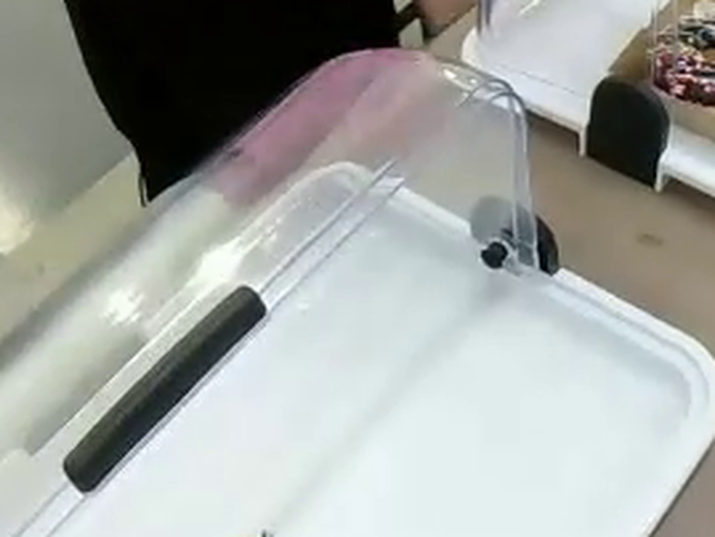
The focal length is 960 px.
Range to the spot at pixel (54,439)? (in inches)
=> around 12.9 in
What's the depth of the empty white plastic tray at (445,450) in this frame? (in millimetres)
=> around 512 mm
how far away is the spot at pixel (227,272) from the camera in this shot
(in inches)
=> around 14.5 in
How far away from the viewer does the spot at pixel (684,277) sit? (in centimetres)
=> around 55.9 cm
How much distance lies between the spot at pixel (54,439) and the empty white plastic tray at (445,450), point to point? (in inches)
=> around 9.6 in
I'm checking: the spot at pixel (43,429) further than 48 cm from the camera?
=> no
